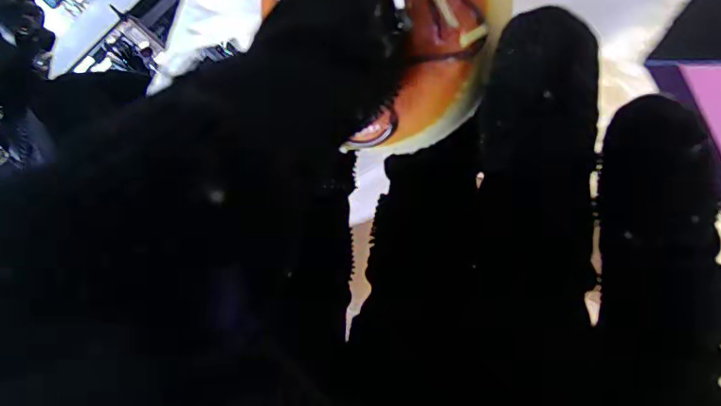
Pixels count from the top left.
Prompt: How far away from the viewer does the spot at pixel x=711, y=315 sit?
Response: 105 millimetres

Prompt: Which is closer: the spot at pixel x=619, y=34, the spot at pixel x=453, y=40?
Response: The spot at pixel x=453, y=40

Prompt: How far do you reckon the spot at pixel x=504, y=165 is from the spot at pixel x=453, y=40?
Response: 28 millimetres

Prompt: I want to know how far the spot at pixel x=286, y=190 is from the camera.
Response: 66 millimetres

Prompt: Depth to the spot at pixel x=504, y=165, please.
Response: 97 millimetres

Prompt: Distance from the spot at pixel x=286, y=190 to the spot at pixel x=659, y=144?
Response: 79 millimetres

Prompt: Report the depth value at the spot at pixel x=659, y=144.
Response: 101 millimetres

